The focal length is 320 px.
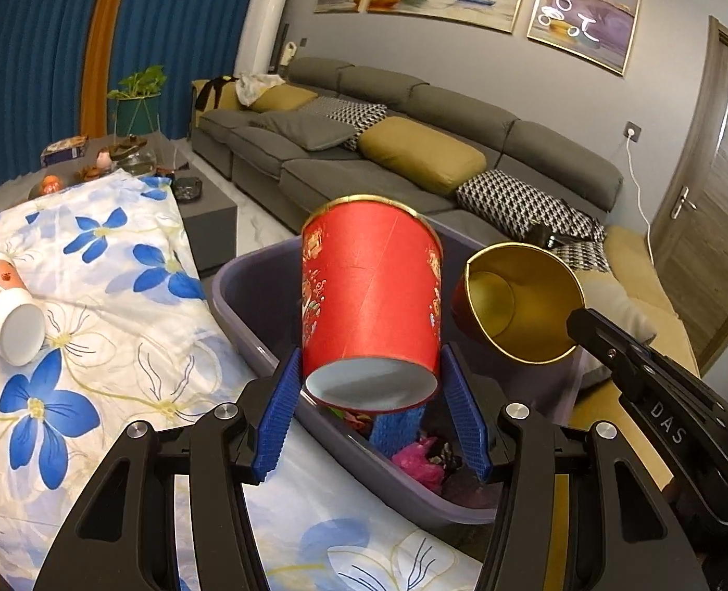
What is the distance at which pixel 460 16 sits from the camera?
1.337 m

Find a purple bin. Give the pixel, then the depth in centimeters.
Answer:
(244, 301), 22.4 centimeters

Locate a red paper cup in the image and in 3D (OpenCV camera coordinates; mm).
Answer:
(372, 296), at (3, 0, 111)

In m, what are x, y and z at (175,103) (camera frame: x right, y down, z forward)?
(-1.822, -1.778, 2.212)

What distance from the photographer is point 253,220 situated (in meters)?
1.563

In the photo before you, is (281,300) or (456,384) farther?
(281,300)

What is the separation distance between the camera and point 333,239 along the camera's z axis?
0.126 m

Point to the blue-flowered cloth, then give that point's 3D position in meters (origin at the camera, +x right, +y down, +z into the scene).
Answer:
(116, 337), at (-0.187, 0.036, 0.185)

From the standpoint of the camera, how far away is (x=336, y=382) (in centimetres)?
11.2

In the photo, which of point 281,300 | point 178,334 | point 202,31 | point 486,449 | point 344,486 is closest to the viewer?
point 486,449

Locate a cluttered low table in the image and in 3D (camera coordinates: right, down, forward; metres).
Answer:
(116, 161), at (-0.640, -0.328, 0.572)

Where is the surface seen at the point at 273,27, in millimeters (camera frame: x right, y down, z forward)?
(-895, -2521, 2121)

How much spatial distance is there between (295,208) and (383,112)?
0.825 metres

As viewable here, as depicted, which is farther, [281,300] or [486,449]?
[281,300]

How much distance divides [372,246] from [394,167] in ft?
4.991

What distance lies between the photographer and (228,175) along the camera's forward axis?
1794 mm

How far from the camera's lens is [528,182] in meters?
1.371

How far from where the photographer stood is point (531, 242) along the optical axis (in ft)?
3.152

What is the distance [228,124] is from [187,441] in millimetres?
2143

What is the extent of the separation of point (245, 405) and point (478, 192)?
4.522 feet

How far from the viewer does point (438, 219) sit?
1189 millimetres
